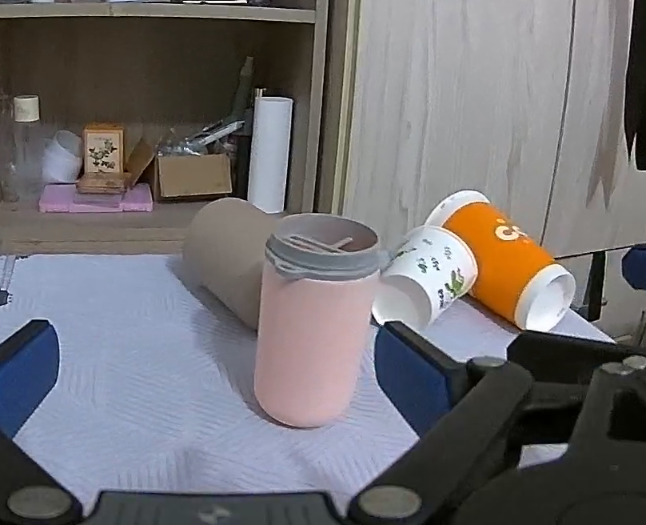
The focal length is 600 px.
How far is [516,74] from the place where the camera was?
0.84 m

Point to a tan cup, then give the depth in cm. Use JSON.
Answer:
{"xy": [224, 257], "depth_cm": 43.3}

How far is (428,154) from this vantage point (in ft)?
2.78

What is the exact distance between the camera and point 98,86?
0.96 metres

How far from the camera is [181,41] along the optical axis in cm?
98.1

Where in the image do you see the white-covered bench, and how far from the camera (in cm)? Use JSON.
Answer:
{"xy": [108, 337], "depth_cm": 40.2}

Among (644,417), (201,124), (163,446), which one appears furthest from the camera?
(201,124)

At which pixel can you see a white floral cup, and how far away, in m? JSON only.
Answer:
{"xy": [428, 277], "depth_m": 0.448}

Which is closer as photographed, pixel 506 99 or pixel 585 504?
pixel 585 504

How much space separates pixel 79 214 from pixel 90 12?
1.002ft

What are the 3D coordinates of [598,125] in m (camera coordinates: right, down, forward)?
(0.485, -0.218, 0.941)

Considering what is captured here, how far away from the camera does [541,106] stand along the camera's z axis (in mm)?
883

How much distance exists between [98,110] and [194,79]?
7.14 inches

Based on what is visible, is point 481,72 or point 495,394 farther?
point 481,72

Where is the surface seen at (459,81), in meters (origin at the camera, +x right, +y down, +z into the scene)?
(0.202, -0.252, 0.817)

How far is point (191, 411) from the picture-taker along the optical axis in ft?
1.13

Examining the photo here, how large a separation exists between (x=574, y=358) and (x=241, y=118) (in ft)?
3.06

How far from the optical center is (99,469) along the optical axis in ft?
0.93

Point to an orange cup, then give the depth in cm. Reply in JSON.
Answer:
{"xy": [508, 265], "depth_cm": 48.3}

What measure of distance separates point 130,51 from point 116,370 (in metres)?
0.76

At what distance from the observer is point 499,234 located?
1.653 ft
